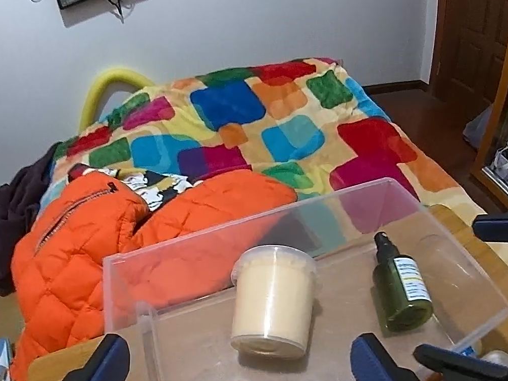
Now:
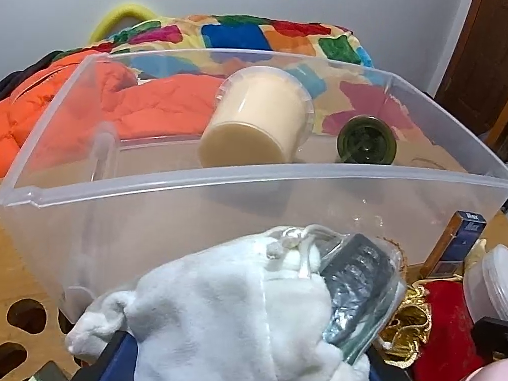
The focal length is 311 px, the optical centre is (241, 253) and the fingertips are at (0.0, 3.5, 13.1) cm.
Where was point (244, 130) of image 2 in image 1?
[267, 340]
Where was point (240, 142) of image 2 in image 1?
[265, 343]
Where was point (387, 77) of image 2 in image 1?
[383, 183]
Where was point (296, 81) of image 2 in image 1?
[300, 255]
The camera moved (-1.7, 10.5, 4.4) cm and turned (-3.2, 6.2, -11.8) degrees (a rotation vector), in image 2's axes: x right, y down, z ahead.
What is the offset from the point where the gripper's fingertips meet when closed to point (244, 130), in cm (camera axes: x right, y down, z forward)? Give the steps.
Same point in image 1: (267, 340)
Lens distortion: small
Corrected for the turn = (267, 340) rotated by (3.2, -6.2, 11.8) degrees = (217, 322)
Parallax in y = 322 - 130 = 192 px
Pixels from centre = 322 - 253 = 69 px
Depth = (focal length * move down - pixels from centre * move ahead) / parallax = (311 * 10.5 - 69 * 4.4) / 192 = (3265.5 - 303.6) / 192 = 2961.9 / 192 = 15.4 cm
Right of the camera ~ 0.2 cm
Down from the camera ~ -6.5 cm
Offset = (right, down, depth) - fingertips = (0.2, -6.5, 15.4) - (0.0, 3.5, 13.1) = (0.2, -10.0, 2.3) cm
Would the fingertips close on that exact spot? no
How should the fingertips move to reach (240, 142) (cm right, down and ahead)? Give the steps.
Same point in image 1: (265, 343)
Lens distortion: small
Corrected for the turn = (265, 343) rotated by (3.2, -6.2, 11.8) degrees = (215, 324)
Parallax in y = 324 - 142 = 182 px
Pixels from centre = 324 - 253 = 71 px
Depth = (focal length * move down - pixels from centre * move ahead) / parallax = (311 * 10.5 - 71 * 4.4) / 182 = (3265.5 - 312.4) / 182 = 2953.1 / 182 = 16.2 cm
Right of the camera ~ 0.0 cm
Down from the camera ~ -6.1 cm
Offset = (right, down, depth) - fingertips = (0.0, -6.1, 16.2) - (0.0, 3.5, 13.1) = (0.0, -9.6, 3.1) cm
Would the fingertips close on that exact spot? no
